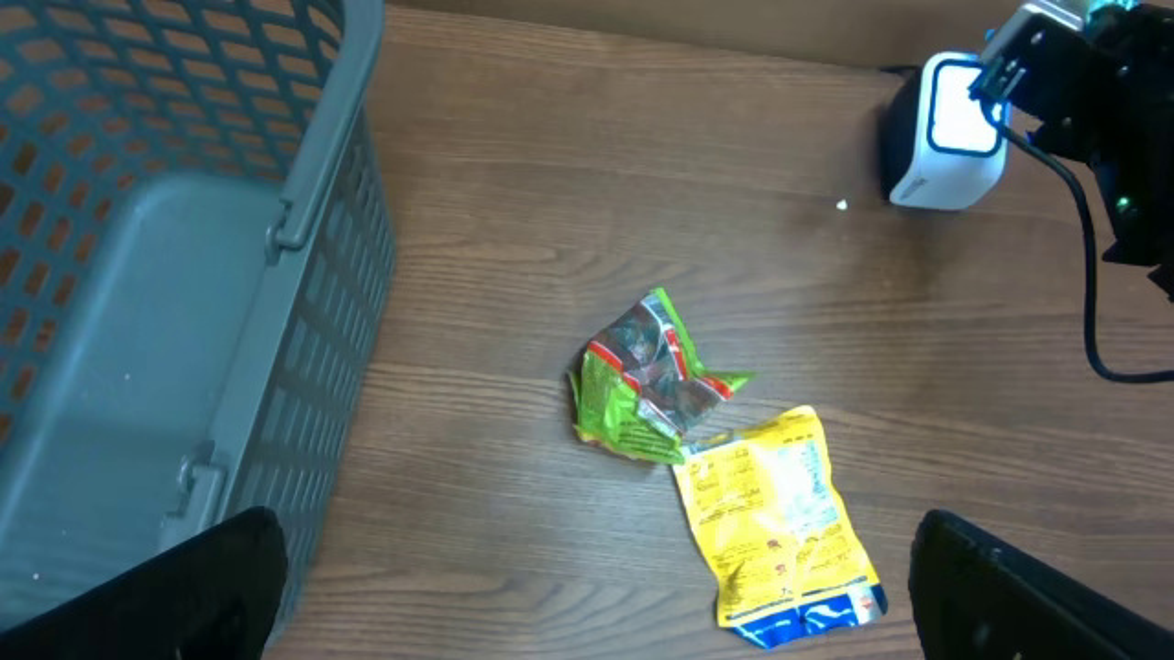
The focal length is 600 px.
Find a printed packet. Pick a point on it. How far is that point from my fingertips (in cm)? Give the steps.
Where the fingertips would meet: at (584, 542), depth ≈ 9.5 cm
Printed packet: at (780, 547), depth ≈ 47.8 cm
Forward = object depth − fingertip depth = 47.8 − 9.5 = 38.3 cm
Right of the fingertips ≈ 15.4 cm
Down from the fingertips ≈ 14.0 cm
Straight-line distance = √(forward² + right² + down²) = √(38.3² + 15.4² + 14.0²) = 43.6 cm
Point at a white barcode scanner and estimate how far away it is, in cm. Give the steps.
Pixel: (943, 149)
Edges: (943, 54), (943, 209)
Span in the image = 209 − 54 = 155 px
Real span ≈ 14.4 cm
Depth = focal length × real span / span in the image = 600 × 14.4 / 155 = 55.7 cm
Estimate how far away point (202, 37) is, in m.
0.355
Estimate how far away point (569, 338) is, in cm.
52.9
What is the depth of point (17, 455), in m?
0.428
